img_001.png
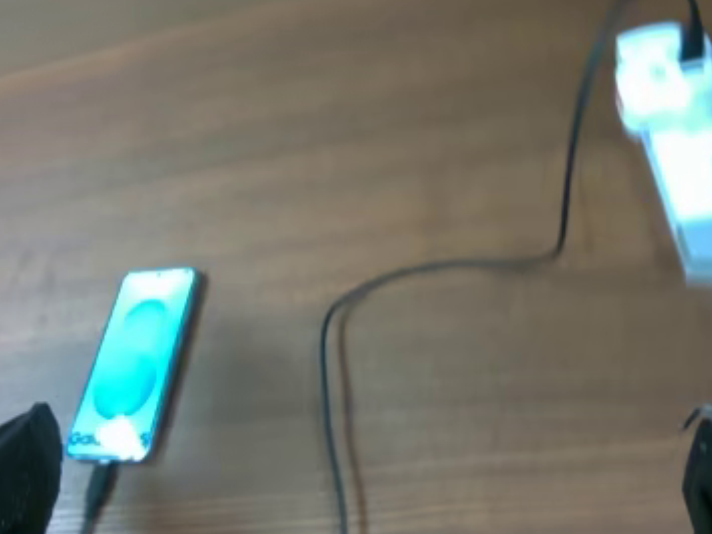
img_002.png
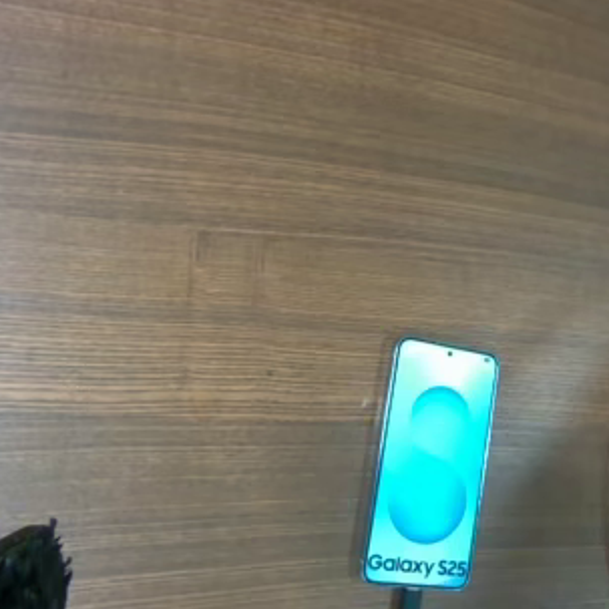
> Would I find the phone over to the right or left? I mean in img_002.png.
right
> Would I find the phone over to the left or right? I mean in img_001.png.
left
